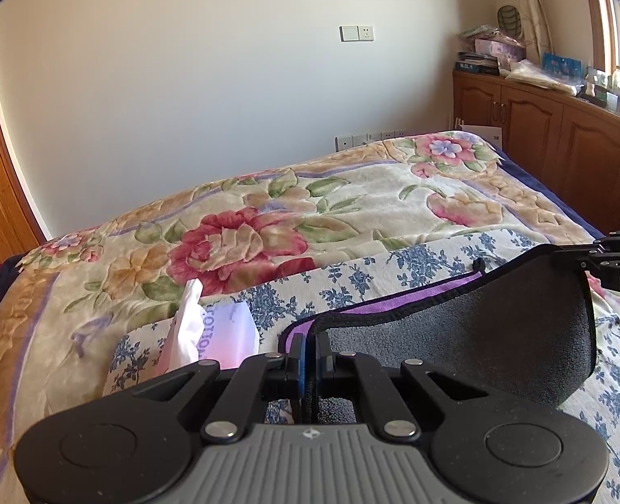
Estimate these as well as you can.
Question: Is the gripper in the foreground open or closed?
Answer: The gripper in the foreground is closed, with its fingers brought together.

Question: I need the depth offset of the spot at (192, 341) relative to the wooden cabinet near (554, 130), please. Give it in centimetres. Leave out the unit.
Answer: -62.1

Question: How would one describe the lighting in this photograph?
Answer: The room is evenly and brightly lit, with no harsh shadows obscuring the scene.

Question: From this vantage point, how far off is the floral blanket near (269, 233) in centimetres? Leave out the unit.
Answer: 54.3

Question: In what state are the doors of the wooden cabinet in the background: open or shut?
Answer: Shut

